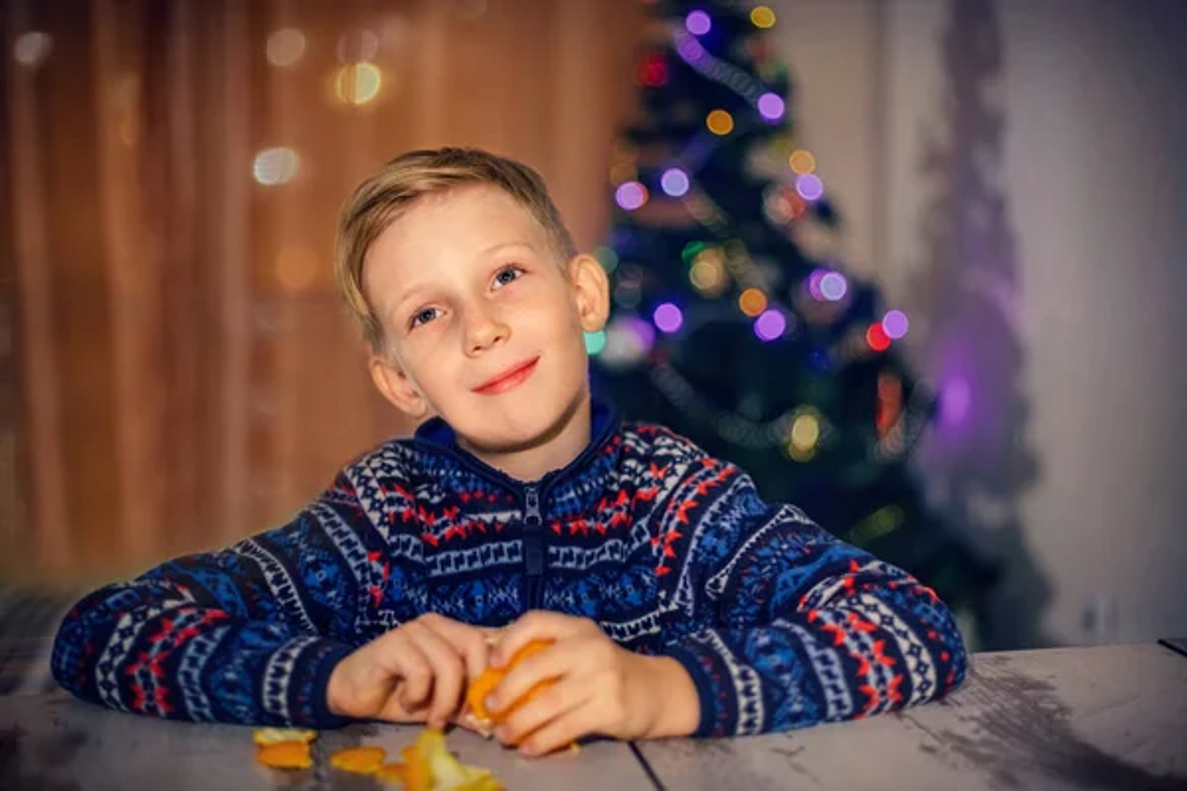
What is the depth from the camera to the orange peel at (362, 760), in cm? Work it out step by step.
Edges: (330, 760), (386, 760)
Real size across the view ~ 4.2 cm
Size in pixels = 386 - 330 = 56 px
Focal length ~ 1110 px
Depth = focal length * real size / size in pixels = 1110 * 4.2 / 56 = 83.2 cm
